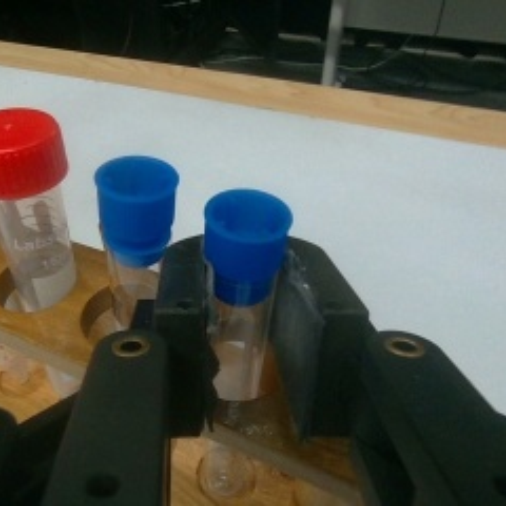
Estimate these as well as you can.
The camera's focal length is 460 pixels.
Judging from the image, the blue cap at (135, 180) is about 2 cm long.
